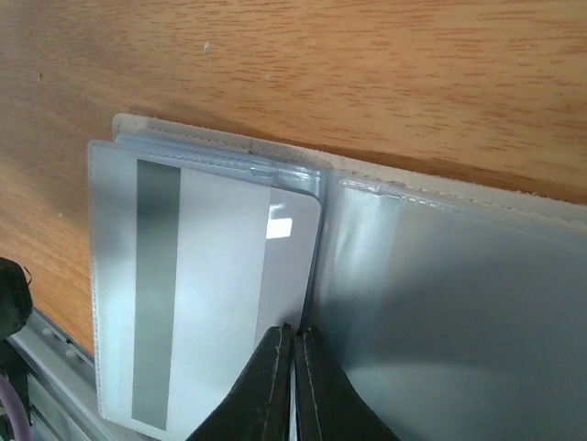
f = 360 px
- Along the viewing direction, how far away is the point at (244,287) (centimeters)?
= 9.7
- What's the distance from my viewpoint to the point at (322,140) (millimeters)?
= 86
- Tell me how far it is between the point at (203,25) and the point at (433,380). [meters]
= 0.107
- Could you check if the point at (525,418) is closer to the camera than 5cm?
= No.
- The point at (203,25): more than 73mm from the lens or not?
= Yes.
